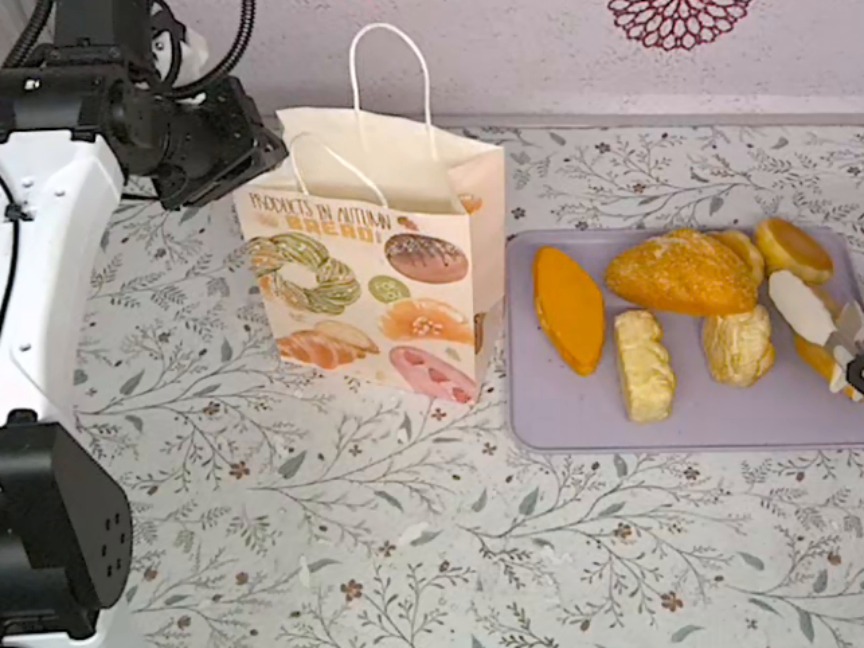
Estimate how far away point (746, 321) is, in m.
0.962
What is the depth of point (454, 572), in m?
0.886
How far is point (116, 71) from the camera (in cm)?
60.4
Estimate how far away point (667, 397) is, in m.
0.945
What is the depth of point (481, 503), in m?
0.929
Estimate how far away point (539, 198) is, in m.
1.165
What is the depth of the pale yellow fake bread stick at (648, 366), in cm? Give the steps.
Opposite edges: (640, 308), (655, 423)
Actual span ≈ 11.2 cm
Span in the image = sqrt((655 - 640)^2 + (423 - 308)^2) = 116 px
Focal length ≈ 1000 px
Distance = focal length * actual span / span in the image = 1000 * 11.2 / 116 = 96.6 cm
